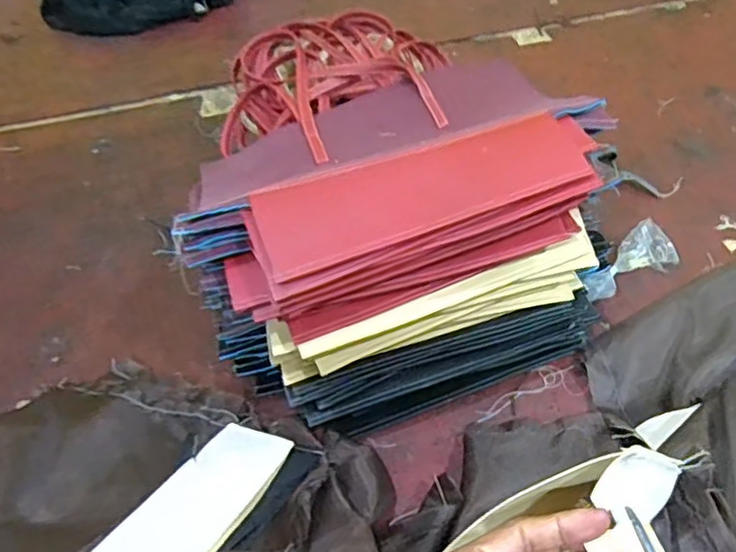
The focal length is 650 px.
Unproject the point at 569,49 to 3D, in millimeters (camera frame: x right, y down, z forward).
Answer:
(433, -480, 1359)

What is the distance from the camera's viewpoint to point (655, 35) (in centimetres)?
134.6

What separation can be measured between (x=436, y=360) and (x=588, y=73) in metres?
0.84

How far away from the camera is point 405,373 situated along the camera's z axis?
2.289 feet

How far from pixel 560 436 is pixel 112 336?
0.59 meters

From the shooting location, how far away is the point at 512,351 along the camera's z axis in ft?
2.32

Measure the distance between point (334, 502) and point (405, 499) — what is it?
79 millimetres

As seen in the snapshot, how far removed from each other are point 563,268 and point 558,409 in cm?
15.6

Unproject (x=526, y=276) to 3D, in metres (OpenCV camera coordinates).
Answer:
(0.162, 0.000, 0.643)

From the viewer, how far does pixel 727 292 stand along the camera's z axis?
724 mm

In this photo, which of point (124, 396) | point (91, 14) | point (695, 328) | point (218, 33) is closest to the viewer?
point (695, 328)

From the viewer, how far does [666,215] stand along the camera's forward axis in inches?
34.85

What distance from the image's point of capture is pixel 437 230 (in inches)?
24.15

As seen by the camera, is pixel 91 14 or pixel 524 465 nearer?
pixel 524 465

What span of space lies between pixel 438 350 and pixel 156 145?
0.81 m

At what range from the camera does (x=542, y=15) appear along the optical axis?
1.51 meters

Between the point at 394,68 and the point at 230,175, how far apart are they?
251mm

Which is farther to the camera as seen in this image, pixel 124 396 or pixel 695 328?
pixel 124 396

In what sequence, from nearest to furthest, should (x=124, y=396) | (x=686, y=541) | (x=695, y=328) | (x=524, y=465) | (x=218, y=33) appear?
1. (x=686, y=541)
2. (x=524, y=465)
3. (x=695, y=328)
4. (x=124, y=396)
5. (x=218, y=33)

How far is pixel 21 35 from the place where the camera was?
1875 mm

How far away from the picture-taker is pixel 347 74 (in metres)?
0.95

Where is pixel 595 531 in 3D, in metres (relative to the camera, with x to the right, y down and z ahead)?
(0.107, 0.120, 0.287)

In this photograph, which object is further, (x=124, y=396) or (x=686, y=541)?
(x=124, y=396)
